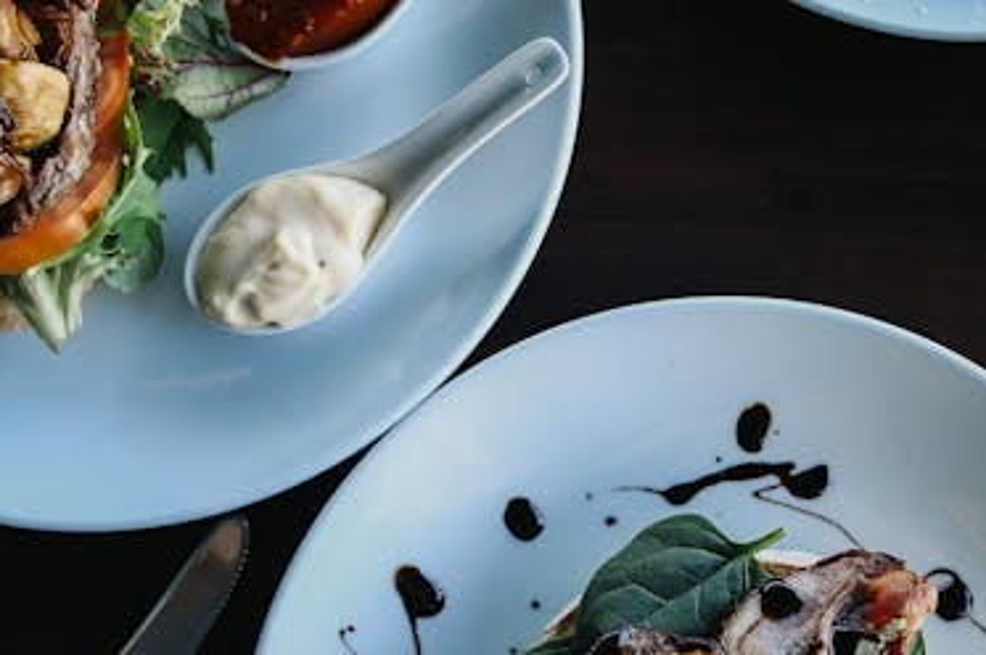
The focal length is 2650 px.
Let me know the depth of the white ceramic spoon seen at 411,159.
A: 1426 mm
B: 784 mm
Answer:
B
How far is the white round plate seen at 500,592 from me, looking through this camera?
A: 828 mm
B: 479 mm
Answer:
A
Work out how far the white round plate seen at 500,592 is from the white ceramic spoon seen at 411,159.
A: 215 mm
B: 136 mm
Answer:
B
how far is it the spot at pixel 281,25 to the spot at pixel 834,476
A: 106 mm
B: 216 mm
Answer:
B
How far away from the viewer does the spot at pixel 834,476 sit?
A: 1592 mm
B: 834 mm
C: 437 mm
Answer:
B
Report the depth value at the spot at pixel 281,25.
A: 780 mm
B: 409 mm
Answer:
A
